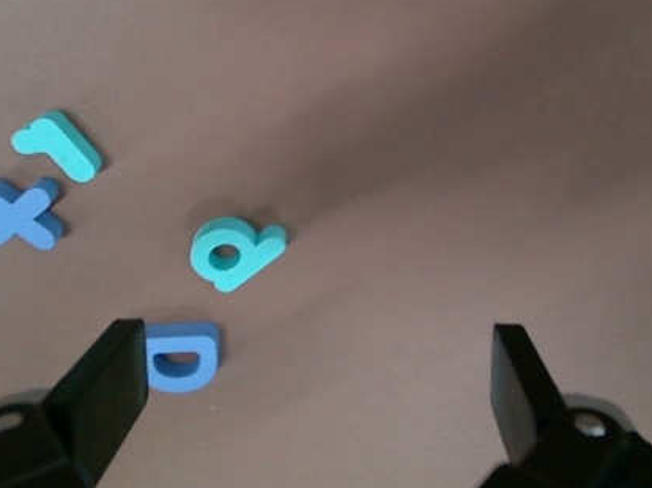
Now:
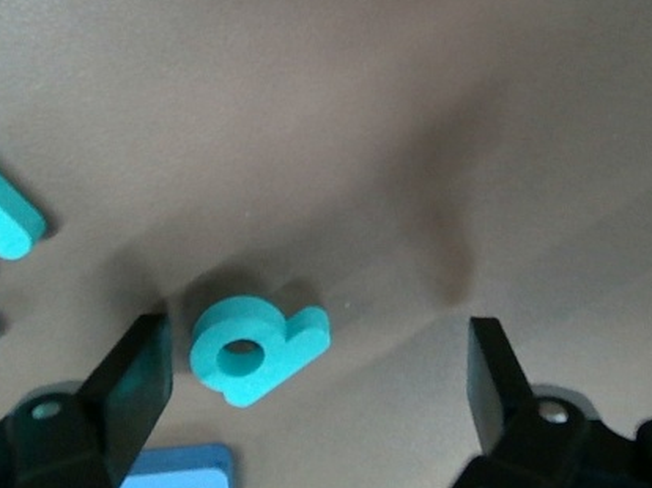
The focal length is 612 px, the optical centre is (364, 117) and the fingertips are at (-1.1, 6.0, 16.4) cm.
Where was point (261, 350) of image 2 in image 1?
[238, 252]
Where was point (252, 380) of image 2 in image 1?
[233, 273]
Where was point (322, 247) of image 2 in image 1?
[283, 184]
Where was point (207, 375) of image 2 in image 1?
[202, 269]
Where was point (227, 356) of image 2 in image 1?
[215, 256]
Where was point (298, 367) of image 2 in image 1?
[264, 265]
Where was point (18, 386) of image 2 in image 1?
[76, 271]
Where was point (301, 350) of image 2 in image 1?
[265, 253]
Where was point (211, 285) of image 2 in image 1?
[208, 207]
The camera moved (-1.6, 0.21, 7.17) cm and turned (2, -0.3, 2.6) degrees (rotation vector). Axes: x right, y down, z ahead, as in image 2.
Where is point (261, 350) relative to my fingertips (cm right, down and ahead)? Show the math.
Match in image 1: (238, 252)
Lens distortion: small
Without the rotation = (238, 252) rotated by (-2, 0.3, -2.6) degrees = (247, 280)
Parallax in y = 280 - 350 = -70 px
Pixels from centre = 280 - 117 = 163 px
Depth = (focal length * move down - pixels from centre * move ahead) / parallax = (612 * 0.21 - 163 * 7.17) / (-70) = (128.52 - 1168.71) / (-70) = -1040.19 / (-70) = 14.9 cm
Right of the camera = (x - centre x) * depth / focal length = (261 - 364) * 14.9 / 612 = -2.5 cm
Down from the camera = (y - centre y) * depth / focal length = (350 - 117) * 14.9 / 612 = 5.7 cm
From the fingertips = (right, down, depth) - fingertips = (-2.5, 5.7, 14.9) - (-1.1, 6.0, 16.4) = (-1.4, -0.3, -1.5) cm
Between the fingers? yes
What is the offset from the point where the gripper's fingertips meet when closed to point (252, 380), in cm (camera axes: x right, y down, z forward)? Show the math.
Match in image 1: (233, 273)
Lens distortion: small
Without the rotation = (233, 273) rotated by (-2, 0.3, -2.6) degrees = (243, 302)
Parallax in y = 302 - 380 = -78 px
Pixels from centre = 302 - 117 = 185 px
Depth = (focal length * move down - pixels from centre * move ahead) / parallax = (612 * 0.21 - 185 * 7.17) / (-78) = (128.52 - 1326.45) / (-78) = -1197.93 / (-78) = 15.4 cm
Right of the camera = (x - centre x) * depth / focal length = (252 - 364) * 15.4 / 612 = -2.8 cm
Down from the camera = (y - centre y) * depth / focal length = (380 - 117) * 15.4 / 612 = 6.6 cm
From the fingertips = (right, down, depth) - fingertips = (-2.8, 6.6, 15.4) - (-1.1, 6.0, 16.4) = (-1.7, 0.6, -1.0) cm
Between the fingers? yes
